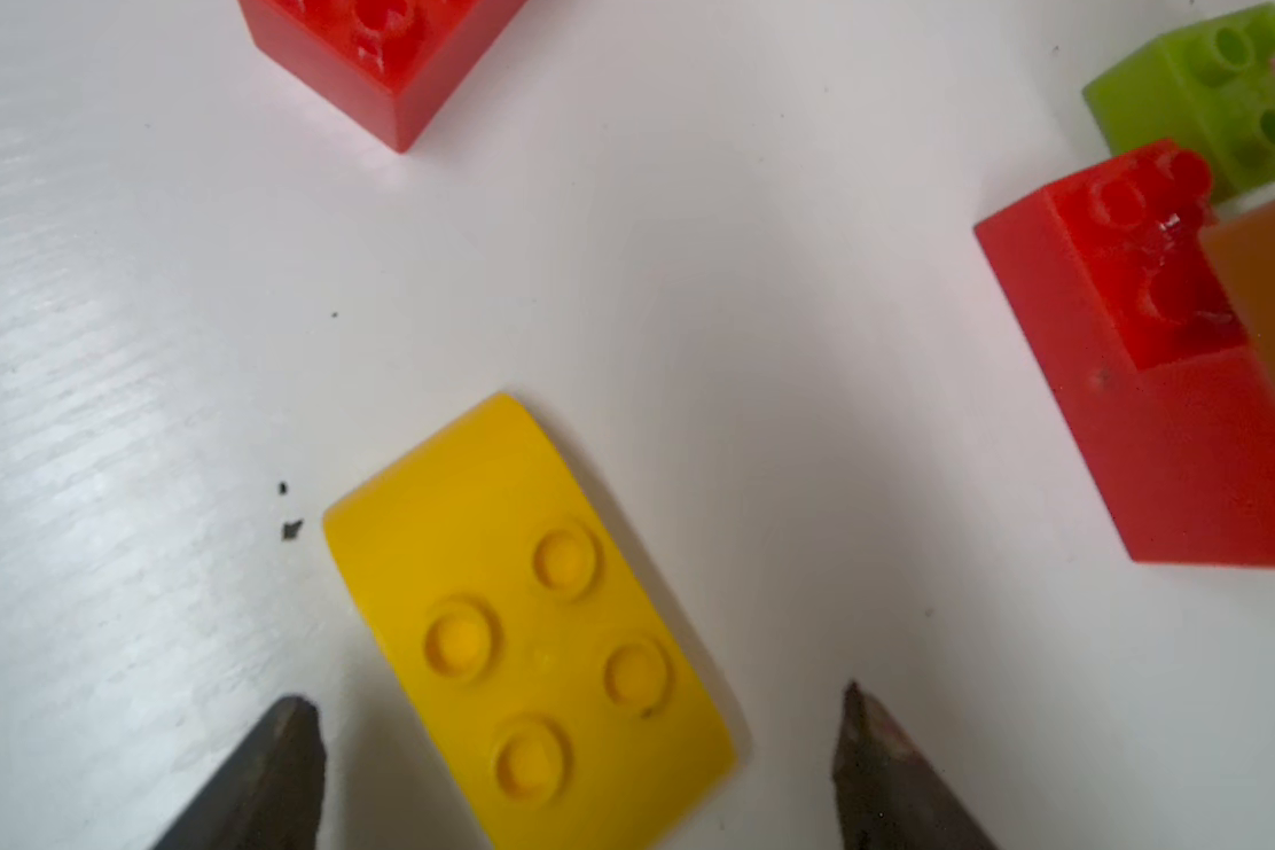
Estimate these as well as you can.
Is the yellow brick near (571, 718) more than 2 cm wide, edge to edge?
[1] Yes [2] No
[1] Yes
